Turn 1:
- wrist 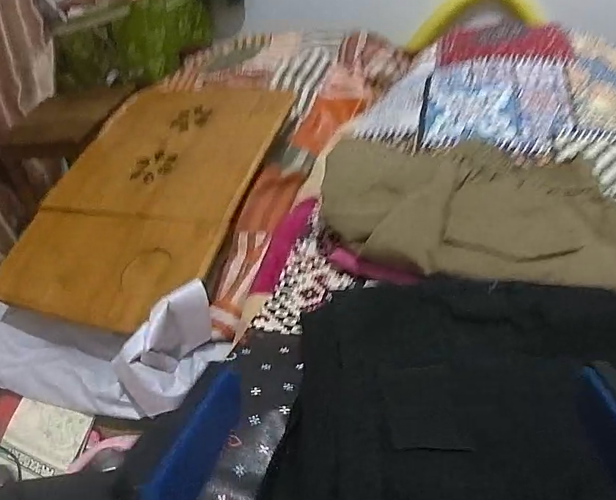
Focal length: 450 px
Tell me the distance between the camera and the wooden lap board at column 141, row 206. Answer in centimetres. About 56.9 cm.
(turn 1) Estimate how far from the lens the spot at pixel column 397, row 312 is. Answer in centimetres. Its depth is about 30.3 cm.
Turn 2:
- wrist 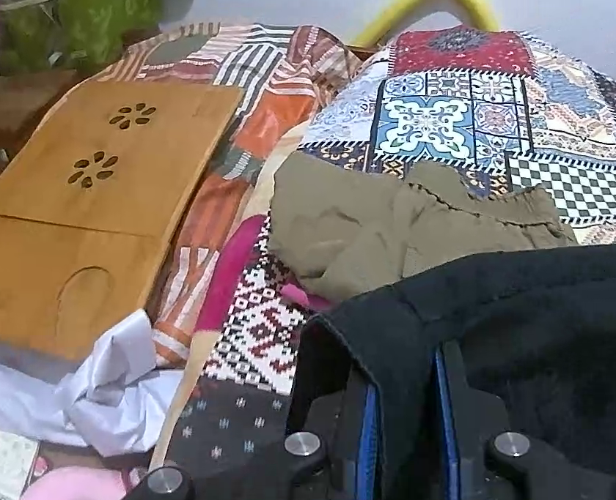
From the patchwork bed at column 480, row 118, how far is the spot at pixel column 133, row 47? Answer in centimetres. Straight line: 79.8 cm.
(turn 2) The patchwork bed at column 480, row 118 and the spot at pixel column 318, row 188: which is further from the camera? The patchwork bed at column 480, row 118 is further away.
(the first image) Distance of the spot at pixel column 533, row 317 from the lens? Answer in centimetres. Depth: 28.5 cm.
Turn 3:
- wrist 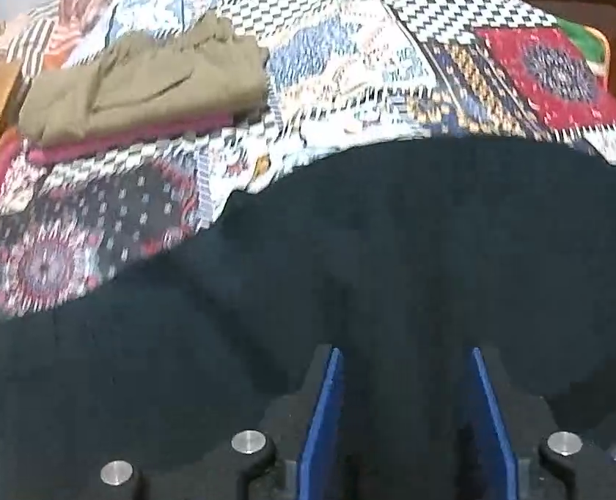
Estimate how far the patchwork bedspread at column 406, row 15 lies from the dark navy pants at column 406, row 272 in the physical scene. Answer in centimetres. That's roughly 40.9 cm.
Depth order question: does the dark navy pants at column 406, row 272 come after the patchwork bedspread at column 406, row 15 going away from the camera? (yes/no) no
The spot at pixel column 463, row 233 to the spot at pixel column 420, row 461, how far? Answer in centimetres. Somewhere around 12.7 cm.
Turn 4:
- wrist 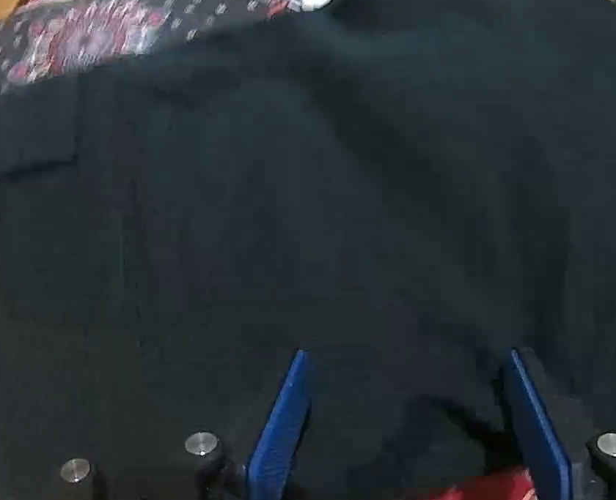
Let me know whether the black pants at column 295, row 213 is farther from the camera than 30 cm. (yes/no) no
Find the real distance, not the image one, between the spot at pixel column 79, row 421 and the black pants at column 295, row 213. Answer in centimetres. Roughly 10.5 cm.
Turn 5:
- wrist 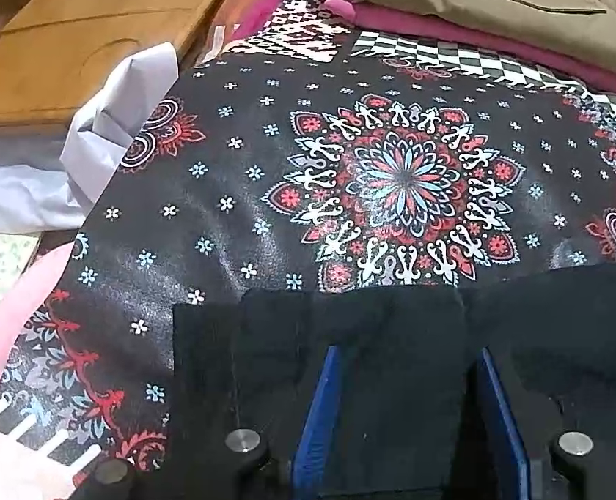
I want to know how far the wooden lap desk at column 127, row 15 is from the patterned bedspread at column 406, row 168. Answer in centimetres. About 42.5 cm.
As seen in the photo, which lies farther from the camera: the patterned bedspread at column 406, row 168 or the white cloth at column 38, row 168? The white cloth is more distant.
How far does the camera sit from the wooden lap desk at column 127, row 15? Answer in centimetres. Estimated at 43.1 cm.
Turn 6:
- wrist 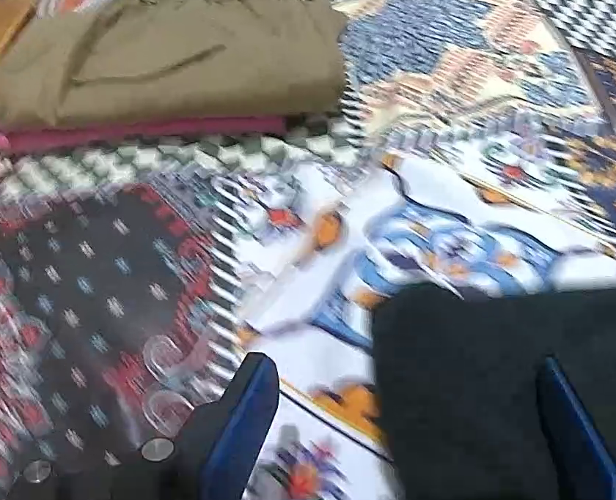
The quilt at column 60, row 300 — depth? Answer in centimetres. About 19.1 cm from the camera.
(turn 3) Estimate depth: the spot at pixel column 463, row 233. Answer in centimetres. It's about 24.1 cm away.
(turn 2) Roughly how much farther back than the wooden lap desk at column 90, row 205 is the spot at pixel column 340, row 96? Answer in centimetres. 17.4 cm behind.
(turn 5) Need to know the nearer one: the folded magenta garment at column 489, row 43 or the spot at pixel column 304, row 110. The spot at pixel column 304, row 110, by the look of it.
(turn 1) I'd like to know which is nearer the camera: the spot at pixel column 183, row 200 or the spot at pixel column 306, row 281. That's the spot at pixel column 306, row 281.
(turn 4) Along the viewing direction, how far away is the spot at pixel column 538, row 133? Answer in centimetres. Looks like 14.7 cm.
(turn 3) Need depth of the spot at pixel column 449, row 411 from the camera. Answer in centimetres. I'd estimate 18.9 cm.
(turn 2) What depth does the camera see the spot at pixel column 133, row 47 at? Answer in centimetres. The spot at pixel column 133, row 47 sits about 92.4 cm away.
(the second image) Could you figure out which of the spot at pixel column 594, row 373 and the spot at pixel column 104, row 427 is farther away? The spot at pixel column 104, row 427 is the more distant one.
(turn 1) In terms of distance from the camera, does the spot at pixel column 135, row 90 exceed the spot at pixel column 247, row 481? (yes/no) yes
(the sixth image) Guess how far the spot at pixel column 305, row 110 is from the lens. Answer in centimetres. Looks like 26.9 cm.
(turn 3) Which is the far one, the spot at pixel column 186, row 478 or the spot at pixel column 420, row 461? The farther one is the spot at pixel column 420, row 461.
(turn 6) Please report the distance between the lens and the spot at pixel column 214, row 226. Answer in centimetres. Roughly 23.5 cm.
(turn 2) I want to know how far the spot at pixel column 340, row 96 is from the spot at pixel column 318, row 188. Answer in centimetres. They're about 32.6 cm apart.
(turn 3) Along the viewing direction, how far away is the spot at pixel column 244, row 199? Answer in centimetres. That's 30.2 cm.
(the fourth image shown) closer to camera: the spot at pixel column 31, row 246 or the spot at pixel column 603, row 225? The spot at pixel column 603, row 225, I think.
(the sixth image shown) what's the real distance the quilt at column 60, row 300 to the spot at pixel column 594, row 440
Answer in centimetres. ~21.2 cm
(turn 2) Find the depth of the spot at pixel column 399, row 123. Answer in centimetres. The spot at pixel column 399, row 123 sits about 57.7 cm away.
